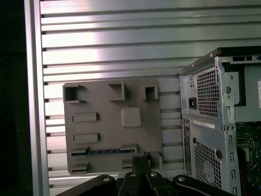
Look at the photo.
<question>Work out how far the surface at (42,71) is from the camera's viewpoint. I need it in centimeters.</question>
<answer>37.4 centimeters.</answer>
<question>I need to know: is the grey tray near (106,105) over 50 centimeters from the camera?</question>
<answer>No.</answer>
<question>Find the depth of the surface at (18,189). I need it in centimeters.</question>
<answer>115.7 centimeters.</answer>
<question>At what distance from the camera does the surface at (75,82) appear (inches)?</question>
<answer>14.5 inches.</answer>
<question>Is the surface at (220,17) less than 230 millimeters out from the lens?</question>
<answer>No.</answer>
